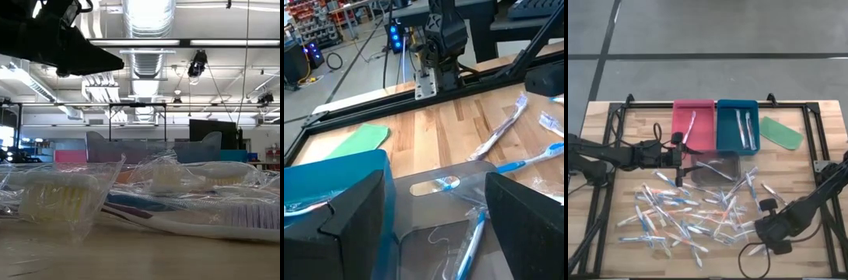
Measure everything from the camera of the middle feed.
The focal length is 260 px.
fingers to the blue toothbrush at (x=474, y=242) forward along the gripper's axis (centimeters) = 13
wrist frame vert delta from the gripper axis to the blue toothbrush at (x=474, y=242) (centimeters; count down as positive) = +15
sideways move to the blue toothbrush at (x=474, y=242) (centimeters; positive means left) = -6
